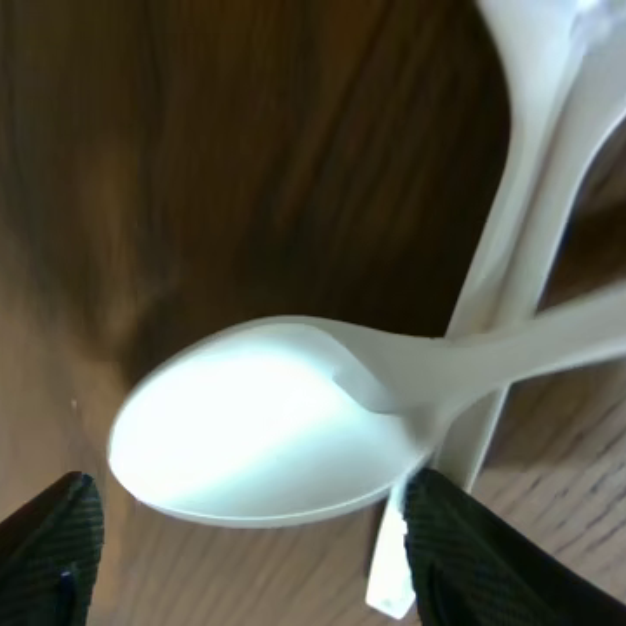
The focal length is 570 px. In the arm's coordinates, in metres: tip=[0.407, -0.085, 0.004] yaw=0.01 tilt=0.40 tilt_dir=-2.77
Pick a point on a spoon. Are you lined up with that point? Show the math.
Spoon: at (273, 428)
Where the gripper would land: (258, 484)
Offset right in the image ≈ 0.002 m
Offset up in the image ≈ 0.014 m
Image right, in the arm's axes = (cos(yaw), sin(yaw)) = (cos(0.01), sin(0.01)) = (1.000, 0.010)
Image up, in the arm's axes = (-sin(yaw), cos(yaw)) = (-0.010, 1.000)
Move = offset right * image right + offset up * image up = 0.002 * (1.000, 0.010) + 0.014 * (-0.010, 1.000) = (0.002, 0.014) m
New position = tip + move = (0.407, -0.085) + (0.002, 0.014) = (0.409, -0.071) m
Length of the move = sqrt(0.002^2 + 0.014^2) = 0.014 m
Lined up (within 0.02 m)? 0.014 < 0.02, so yes
